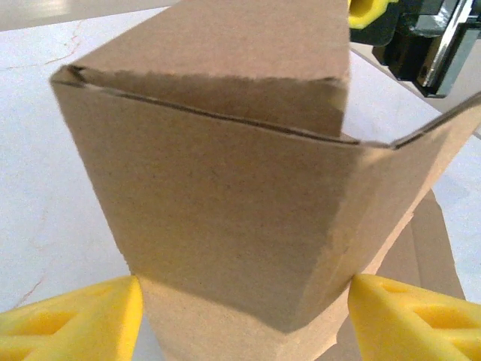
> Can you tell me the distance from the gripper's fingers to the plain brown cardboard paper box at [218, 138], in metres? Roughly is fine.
0.06 metres
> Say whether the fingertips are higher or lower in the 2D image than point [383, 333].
higher
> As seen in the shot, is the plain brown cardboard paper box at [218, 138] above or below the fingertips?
above
